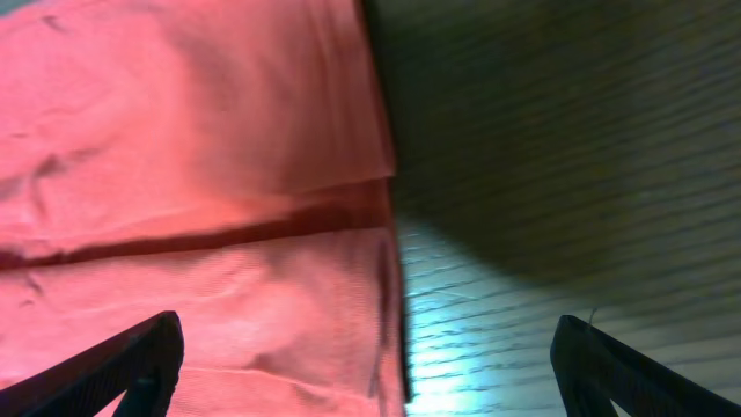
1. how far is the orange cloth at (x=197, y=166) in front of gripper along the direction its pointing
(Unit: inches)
2.4 inches.
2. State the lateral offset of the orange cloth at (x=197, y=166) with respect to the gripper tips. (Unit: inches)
Left: 2.5 inches.
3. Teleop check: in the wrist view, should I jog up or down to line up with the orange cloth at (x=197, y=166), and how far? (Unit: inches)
Up: 1.0 inches.
